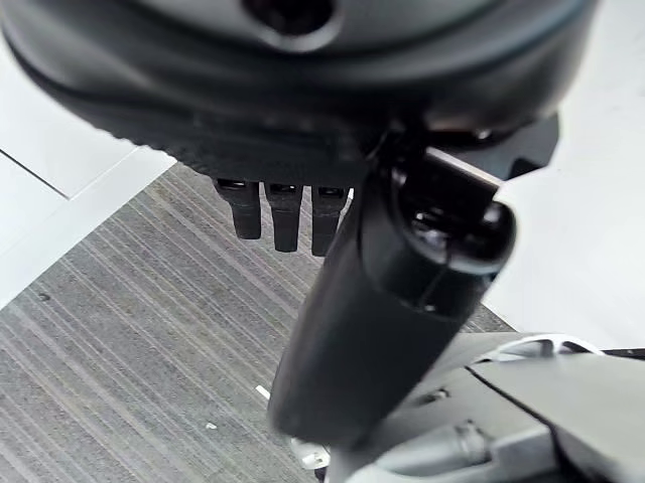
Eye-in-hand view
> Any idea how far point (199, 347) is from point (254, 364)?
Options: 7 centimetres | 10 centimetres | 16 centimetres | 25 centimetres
10 centimetres
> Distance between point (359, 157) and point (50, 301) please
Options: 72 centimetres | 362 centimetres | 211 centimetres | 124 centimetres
72 centimetres
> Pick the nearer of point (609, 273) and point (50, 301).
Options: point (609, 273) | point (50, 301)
point (609, 273)
